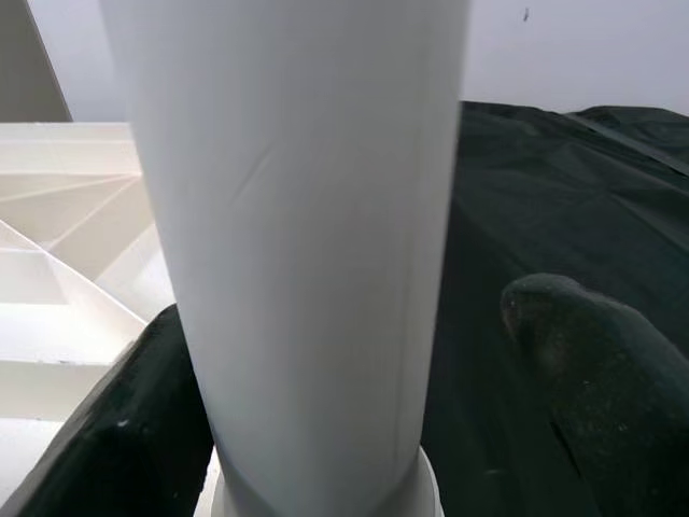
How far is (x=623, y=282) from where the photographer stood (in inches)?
9.68

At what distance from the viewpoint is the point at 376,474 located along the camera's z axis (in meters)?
0.065

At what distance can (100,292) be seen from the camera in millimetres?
219

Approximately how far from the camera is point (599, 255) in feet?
0.896

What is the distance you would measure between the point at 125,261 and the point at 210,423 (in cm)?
23.6

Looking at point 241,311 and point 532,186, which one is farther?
point 532,186

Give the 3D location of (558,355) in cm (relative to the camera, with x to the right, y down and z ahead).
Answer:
(3.7, 1.8, 7.5)

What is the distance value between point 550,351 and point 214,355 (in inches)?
2.24

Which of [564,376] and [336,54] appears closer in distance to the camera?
[336,54]

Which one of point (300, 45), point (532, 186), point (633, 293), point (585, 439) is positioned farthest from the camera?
point (532, 186)

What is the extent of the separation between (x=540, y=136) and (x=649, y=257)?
0.222 meters

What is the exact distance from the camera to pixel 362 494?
65mm

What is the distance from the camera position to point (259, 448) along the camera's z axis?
0.063 m

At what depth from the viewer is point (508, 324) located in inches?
3.66

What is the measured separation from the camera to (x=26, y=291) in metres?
0.233

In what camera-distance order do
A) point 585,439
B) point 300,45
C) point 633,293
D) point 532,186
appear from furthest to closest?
point 532,186
point 633,293
point 585,439
point 300,45

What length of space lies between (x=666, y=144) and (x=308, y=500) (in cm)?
50.3

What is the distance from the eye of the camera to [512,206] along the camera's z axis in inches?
13.07

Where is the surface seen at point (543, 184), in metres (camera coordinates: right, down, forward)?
(0.166, -0.056, 0.363)

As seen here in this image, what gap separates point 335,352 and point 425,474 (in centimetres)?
4.3

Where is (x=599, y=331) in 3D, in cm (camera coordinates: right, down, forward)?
(4.1, 1.3, 7.0)

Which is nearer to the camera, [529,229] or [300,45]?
[300,45]
